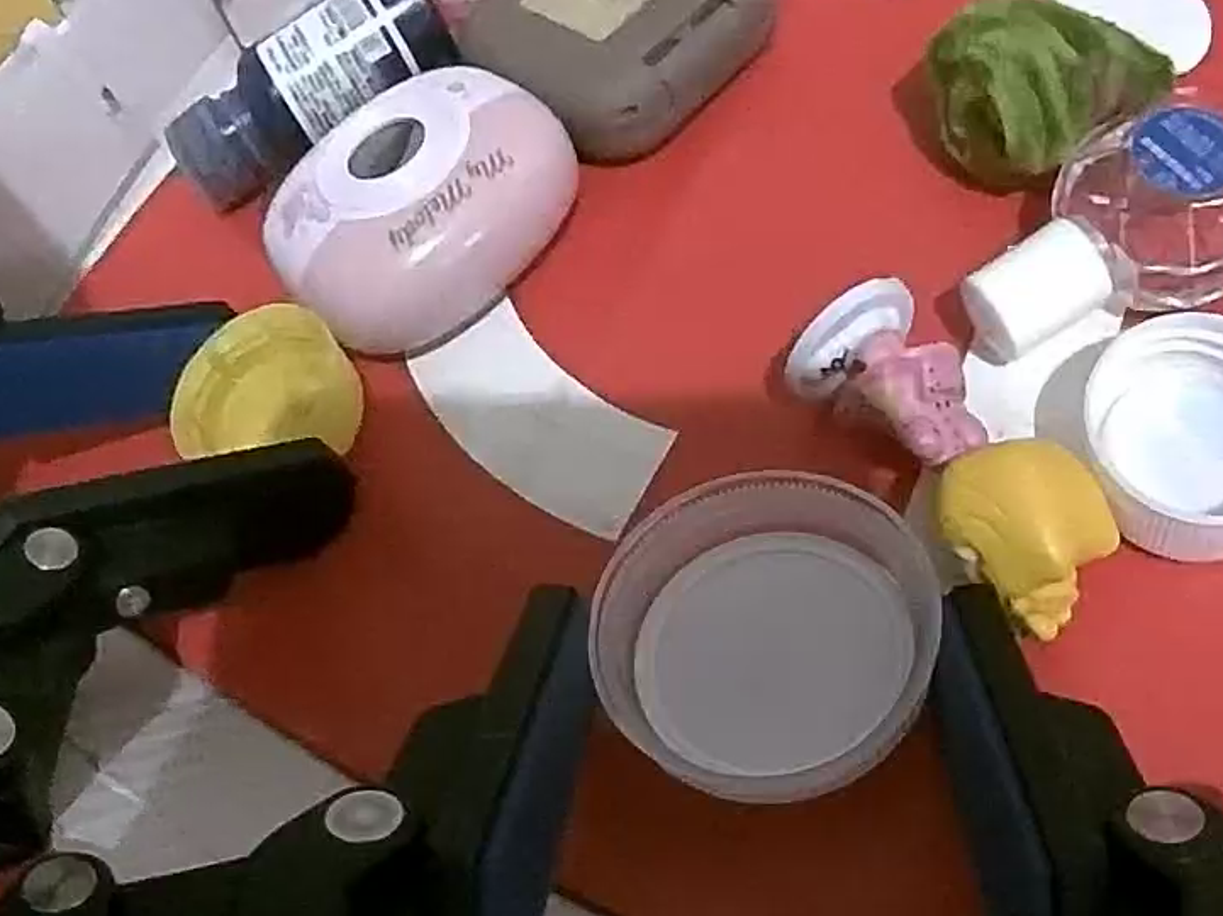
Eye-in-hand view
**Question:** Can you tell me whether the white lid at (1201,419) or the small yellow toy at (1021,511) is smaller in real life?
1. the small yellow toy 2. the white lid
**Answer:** 1. the small yellow toy

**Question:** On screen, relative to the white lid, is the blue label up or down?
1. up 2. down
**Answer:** 1. up

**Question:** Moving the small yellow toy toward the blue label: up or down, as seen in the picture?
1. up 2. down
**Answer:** 1. up

